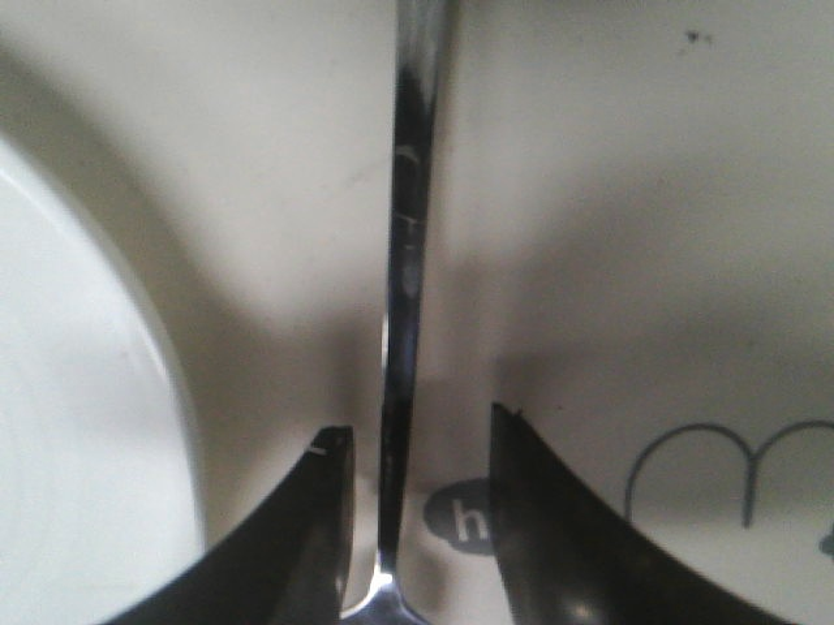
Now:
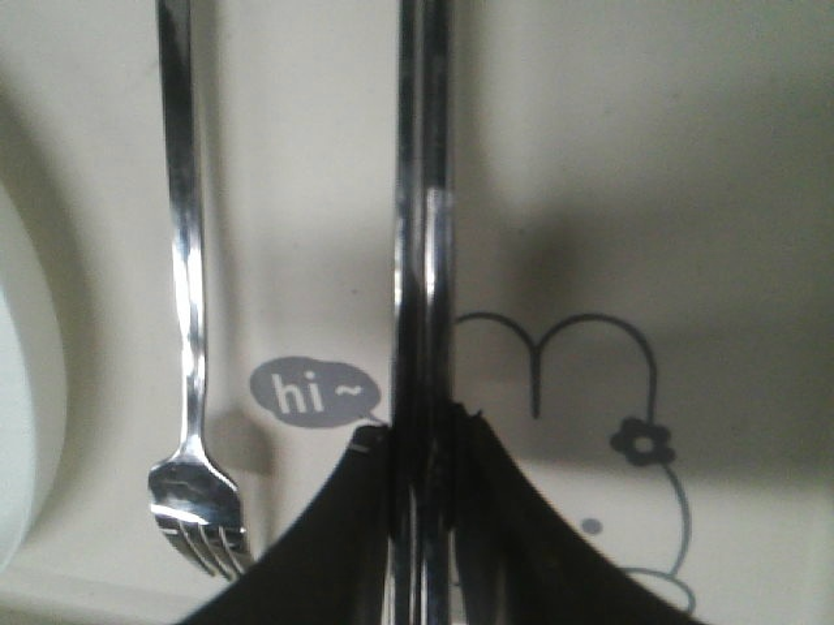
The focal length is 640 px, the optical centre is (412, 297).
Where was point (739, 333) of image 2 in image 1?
out of view
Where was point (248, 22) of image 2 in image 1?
[469, 138]
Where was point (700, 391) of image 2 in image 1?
out of view
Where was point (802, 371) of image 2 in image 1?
out of view
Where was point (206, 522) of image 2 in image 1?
out of view
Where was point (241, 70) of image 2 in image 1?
[456, 184]
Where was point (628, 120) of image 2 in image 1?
out of view
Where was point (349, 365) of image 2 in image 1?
hidden
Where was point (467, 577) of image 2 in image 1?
on the gripper
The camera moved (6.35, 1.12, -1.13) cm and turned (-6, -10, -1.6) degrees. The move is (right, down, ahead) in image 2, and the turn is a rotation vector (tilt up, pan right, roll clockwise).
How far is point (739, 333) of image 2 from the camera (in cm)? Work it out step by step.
Same point in image 1: out of view, so can't triangulate
Depth ≈ 11.8 cm
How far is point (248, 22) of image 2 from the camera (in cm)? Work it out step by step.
Same point in image 1: (469, 138)
Lens distortion: small
With the camera's turn undone = (469, 138) rotated by (6, 10, 1.6) degrees = (594, 61)
Shift in x = 594 - 248 = 346 px
Pixels from centre = 594 - 412 = 182 px
Depth = (focal length × move right - pixels from centre × move ahead) / shift = (640 × 6.35 - 182 × (-1.13)) / 346 = (4064 - (-205.66)) / 346 = 4269.66 / 346 = 12.3 cm
